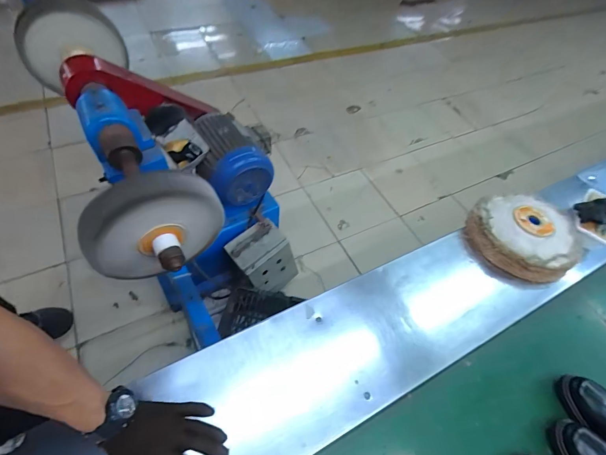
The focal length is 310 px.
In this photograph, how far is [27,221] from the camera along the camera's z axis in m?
1.425

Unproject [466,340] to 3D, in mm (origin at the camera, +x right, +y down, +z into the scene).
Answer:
(318, 219, 611)

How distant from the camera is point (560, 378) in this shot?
1.973ft

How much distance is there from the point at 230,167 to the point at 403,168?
1281mm

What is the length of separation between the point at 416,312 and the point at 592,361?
0.368m

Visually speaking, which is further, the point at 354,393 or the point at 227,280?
the point at 227,280

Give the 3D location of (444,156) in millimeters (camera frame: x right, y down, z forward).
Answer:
(893, -447, 1981)

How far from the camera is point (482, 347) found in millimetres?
623

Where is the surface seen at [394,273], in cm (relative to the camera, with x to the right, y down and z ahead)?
(20.0, 10.0, 68.8)

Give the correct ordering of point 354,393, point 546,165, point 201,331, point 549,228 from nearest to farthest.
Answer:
point 354,393 < point 549,228 < point 201,331 < point 546,165

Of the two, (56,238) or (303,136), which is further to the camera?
(303,136)

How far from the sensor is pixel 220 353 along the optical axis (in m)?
0.573

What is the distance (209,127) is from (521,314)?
979mm

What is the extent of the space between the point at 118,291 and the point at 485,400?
135.8cm

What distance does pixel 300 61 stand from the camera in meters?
2.439

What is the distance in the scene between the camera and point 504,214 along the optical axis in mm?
730

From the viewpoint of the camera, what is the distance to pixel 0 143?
1.662 m

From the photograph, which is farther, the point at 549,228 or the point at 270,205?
the point at 270,205

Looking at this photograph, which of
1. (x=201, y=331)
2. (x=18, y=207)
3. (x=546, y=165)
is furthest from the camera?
(x=546, y=165)

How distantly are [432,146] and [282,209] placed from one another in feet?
3.580

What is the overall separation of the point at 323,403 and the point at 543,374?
1.436 feet

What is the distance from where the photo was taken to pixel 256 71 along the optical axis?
2.431 metres

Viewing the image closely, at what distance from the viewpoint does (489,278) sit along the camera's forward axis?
0.706 metres
